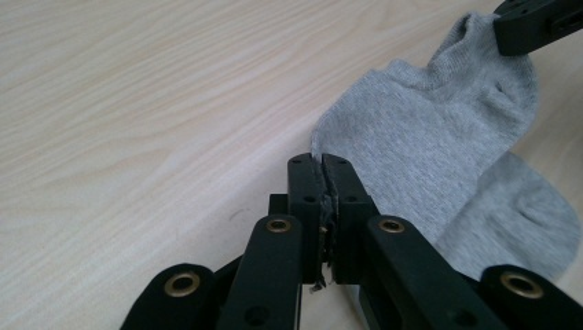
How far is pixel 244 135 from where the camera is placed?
0.190 metres

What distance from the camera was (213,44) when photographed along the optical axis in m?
0.233

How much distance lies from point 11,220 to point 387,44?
0.905 ft

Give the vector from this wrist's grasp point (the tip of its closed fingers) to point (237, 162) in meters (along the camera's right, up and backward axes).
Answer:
(-0.042, 0.009, -0.066)

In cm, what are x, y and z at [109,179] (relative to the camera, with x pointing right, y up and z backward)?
(-10.3, -0.8, -16.8)

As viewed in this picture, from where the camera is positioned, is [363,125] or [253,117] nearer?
[363,125]

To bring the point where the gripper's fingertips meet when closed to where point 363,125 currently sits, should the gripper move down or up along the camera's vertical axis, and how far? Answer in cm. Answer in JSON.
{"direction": "up", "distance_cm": 2.6}

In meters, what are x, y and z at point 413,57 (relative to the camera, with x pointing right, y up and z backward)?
(0.099, 0.089, -0.243)

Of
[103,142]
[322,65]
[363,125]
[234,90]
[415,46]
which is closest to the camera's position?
[363,125]

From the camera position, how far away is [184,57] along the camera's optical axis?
22.3 cm

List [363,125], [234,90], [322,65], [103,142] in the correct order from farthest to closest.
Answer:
[322,65] > [234,90] > [103,142] > [363,125]

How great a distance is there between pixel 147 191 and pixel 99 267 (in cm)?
4.3

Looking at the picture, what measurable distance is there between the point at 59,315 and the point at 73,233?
38 mm

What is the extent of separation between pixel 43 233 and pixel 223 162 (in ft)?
0.318

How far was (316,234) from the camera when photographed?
0.078 m

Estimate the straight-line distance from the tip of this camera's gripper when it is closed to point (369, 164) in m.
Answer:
0.033

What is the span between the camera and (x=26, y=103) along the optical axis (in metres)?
0.191

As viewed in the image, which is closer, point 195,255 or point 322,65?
point 195,255

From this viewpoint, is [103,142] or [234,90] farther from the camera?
[234,90]

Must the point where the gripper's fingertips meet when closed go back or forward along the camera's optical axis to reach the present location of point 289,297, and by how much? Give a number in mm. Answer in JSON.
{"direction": "back", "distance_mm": 63}

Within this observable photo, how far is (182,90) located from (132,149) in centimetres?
5.4

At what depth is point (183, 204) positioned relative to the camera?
0.164 metres

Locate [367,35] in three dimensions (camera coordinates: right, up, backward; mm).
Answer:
(65, 111, -254)

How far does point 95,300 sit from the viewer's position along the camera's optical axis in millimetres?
137

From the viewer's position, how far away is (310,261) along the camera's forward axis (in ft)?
0.258

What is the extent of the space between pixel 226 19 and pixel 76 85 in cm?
12.4

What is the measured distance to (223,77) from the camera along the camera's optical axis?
0.215m
